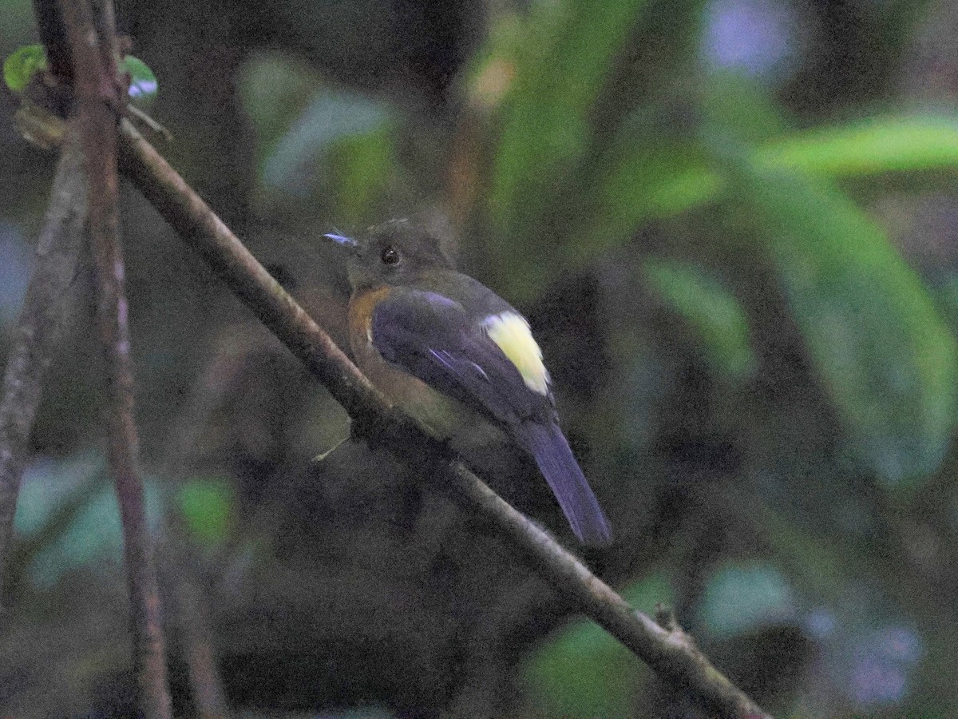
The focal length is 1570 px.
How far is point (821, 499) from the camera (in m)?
0.56
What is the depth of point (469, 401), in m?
0.42
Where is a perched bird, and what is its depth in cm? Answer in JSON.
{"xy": [458, 355], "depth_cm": 43.2}
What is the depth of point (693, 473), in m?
0.55
